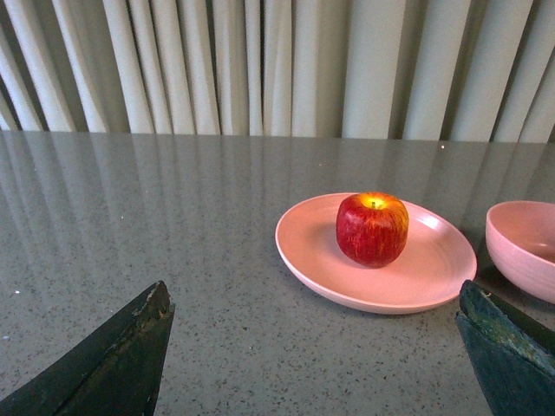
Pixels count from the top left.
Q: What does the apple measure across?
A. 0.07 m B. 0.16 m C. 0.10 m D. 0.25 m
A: A
